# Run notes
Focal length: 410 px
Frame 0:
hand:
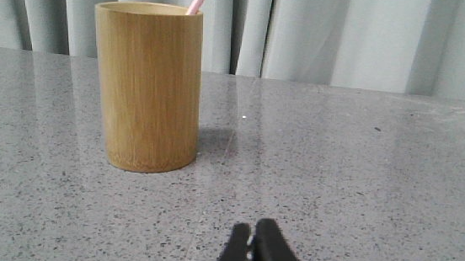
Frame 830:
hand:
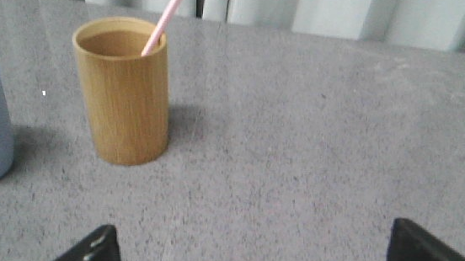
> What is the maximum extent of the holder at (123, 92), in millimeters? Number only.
147
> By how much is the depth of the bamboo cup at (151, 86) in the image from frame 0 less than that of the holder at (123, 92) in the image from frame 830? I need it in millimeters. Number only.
61
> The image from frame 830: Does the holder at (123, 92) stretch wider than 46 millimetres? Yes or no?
Yes
